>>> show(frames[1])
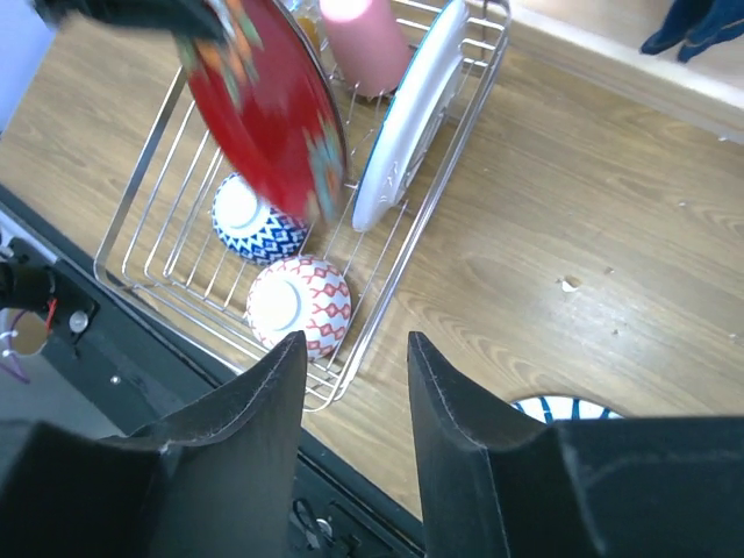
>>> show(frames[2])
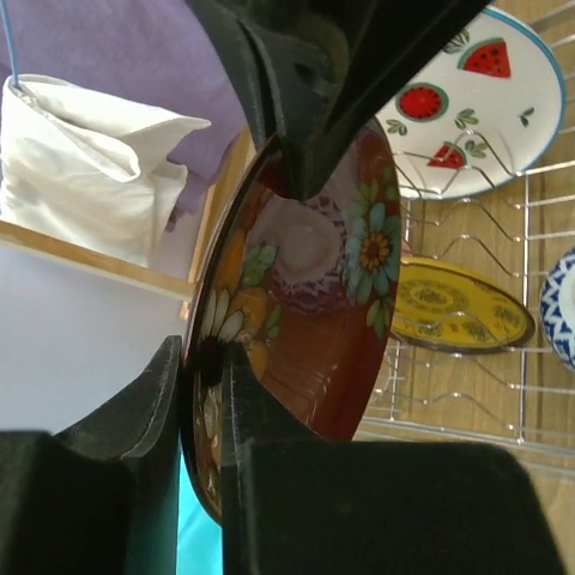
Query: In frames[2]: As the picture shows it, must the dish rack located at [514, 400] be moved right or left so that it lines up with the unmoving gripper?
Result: left
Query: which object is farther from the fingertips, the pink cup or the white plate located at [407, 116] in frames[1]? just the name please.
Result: pink cup
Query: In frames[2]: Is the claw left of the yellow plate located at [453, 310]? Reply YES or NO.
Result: YES.
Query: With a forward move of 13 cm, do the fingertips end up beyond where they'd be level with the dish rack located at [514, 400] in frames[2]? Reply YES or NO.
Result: YES.
